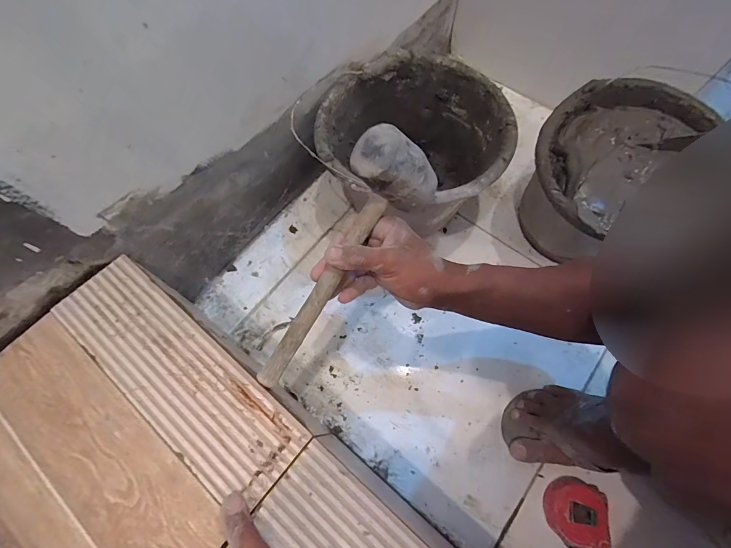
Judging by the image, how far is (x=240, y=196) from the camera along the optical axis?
0.57m

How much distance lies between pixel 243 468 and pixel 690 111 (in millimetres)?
776

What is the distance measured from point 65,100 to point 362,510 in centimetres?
45.1

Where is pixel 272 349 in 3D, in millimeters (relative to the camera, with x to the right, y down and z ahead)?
(-156, 126, 598)

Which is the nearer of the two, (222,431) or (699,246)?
(222,431)

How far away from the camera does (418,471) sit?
52.5 centimetres

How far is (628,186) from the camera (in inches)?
18.48

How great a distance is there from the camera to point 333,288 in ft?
1.23

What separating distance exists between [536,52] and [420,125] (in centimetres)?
44.2

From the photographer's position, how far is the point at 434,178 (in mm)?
380

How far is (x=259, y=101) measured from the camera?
0.49 metres

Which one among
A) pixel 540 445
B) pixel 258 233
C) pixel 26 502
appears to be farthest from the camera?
pixel 258 233

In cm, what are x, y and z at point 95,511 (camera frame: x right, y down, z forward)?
(-26.0, 22.9, 34.5)

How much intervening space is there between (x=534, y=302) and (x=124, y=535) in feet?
1.49

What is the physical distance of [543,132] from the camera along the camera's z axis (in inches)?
20.73

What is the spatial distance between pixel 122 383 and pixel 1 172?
8.92 inches

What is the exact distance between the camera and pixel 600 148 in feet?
1.62

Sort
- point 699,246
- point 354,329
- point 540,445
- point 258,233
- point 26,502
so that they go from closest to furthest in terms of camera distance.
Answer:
point 26,502, point 699,246, point 540,445, point 354,329, point 258,233

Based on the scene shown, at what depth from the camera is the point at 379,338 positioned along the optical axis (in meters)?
0.60

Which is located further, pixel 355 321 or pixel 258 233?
pixel 258 233

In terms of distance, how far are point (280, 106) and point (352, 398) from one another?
44.8 cm

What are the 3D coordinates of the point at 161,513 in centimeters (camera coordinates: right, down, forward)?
(-19.5, 22.9, 34.3)
